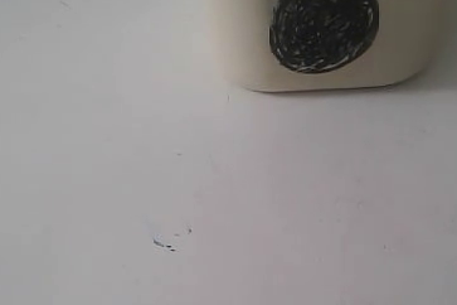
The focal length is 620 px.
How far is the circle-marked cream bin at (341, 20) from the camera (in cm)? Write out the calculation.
True size ≈ 15.0 cm
Edges: (210, 22), (441, 22)
Size in pixels = 441 - 210 = 231 px
Depth = focal length * true size / size in pixels = 620 * 15.0 / 231 = 40.3 cm
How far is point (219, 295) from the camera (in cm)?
29.7
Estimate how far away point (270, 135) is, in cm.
39.4
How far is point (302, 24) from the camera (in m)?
0.383
